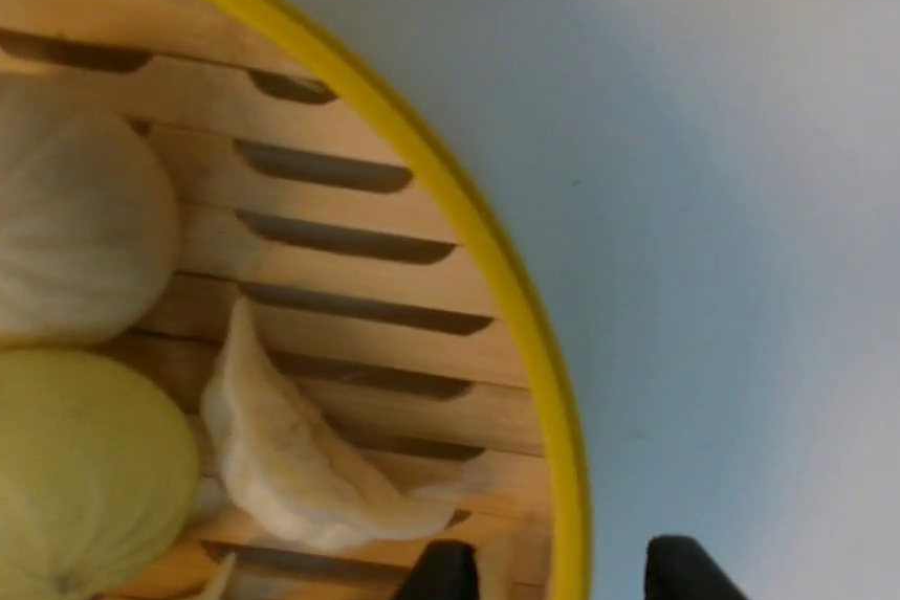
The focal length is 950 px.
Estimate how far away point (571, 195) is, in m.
0.214
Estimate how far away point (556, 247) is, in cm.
21.5
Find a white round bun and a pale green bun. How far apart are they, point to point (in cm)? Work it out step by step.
White round bun: at (8, 210), depth ~ 15.8 cm
Pale green bun: at (23, 478), depth ~ 16.1 cm
Gap in the image plane ~ 4.5 cm
Depth gap = 16.1 - 15.8 = 0.3 cm
Straight-line distance = sqrt(gap in the image plane**2 + depth gap**2) = sqrt(4.5**2 + 0.3**2) = 4.5 cm
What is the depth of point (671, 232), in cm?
21.6
